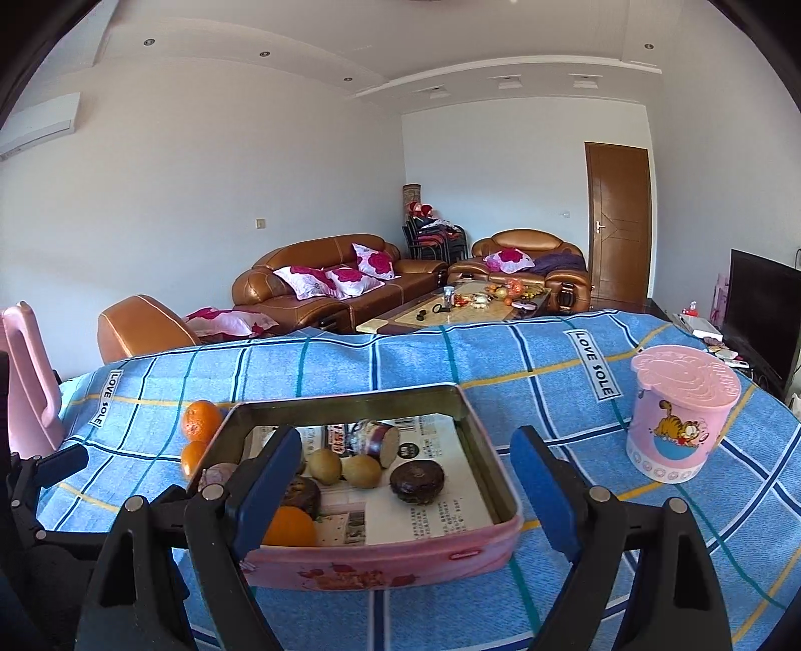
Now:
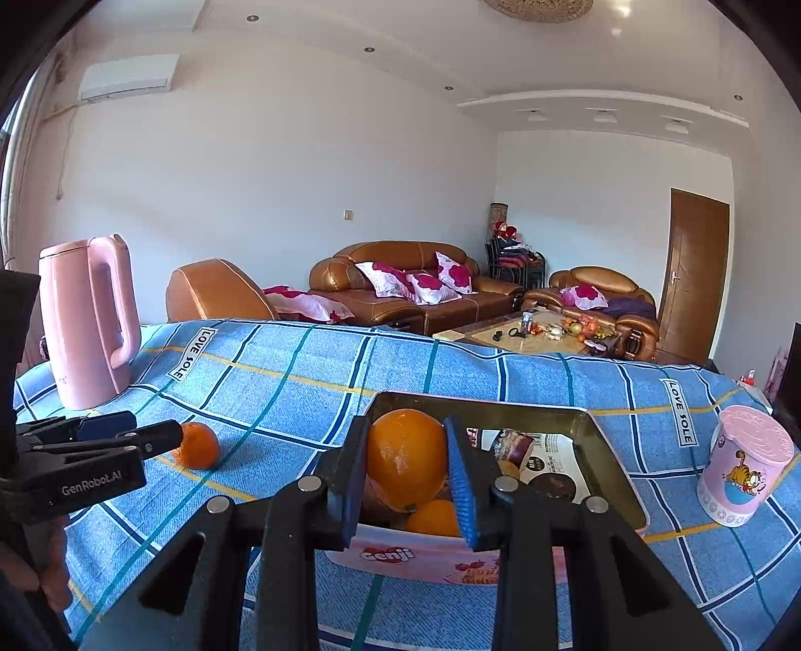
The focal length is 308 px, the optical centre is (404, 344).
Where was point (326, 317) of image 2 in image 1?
[247, 331]
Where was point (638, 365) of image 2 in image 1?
[538, 321]
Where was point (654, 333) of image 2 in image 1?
[585, 283]
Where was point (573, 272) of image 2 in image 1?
[495, 238]
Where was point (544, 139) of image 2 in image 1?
[449, 114]
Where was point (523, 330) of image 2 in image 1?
[447, 304]
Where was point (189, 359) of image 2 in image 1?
[104, 404]
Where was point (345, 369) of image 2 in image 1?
[226, 385]
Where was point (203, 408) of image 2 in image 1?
[120, 448]
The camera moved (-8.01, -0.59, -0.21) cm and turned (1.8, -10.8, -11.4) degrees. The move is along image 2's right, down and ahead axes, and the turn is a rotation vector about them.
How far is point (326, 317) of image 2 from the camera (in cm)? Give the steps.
In image 1: (247, 331)
Lens distortion: too large to triangulate
Depth by eye ≈ 140.2 cm
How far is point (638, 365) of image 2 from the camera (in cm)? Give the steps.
In image 1: (538, 321)
Lens distortion: too large to triangulate
Depth by eye ≈ 30.9 cm
